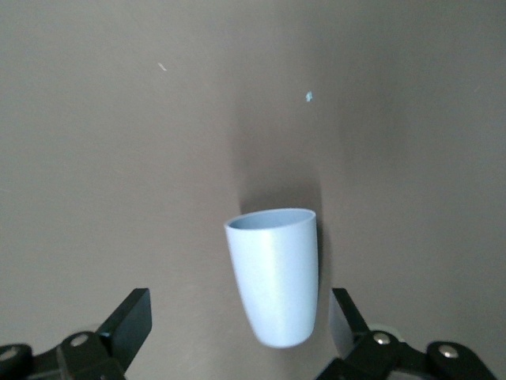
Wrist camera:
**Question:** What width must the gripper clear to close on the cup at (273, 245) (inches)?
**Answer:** 2.9 in, roughly.

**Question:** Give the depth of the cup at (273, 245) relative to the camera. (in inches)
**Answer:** Roughly 9.6 in.

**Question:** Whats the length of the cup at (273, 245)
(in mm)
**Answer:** Approximately 127 mm.

